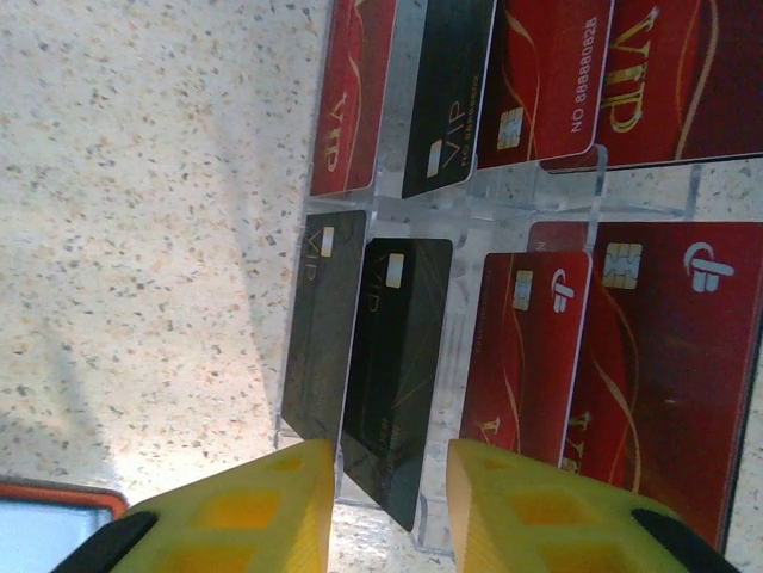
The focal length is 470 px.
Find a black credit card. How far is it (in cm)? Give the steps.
Location: (399, 359)
Endpoints: (375, 500), (410, 239)
Size in pixels = sqrt((410 - 375)^2 + (500 - 239)^2) = 263 px
Physical size ≈ 8.3 cm
Depth = focal length * physical size / size in pixels = 470 * 8.3 / 263 = 14.8 cm
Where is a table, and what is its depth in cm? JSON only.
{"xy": [143, 179], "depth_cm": 19.5}
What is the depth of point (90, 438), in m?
0.20
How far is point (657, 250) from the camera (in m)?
0.11
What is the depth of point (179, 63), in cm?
19.3
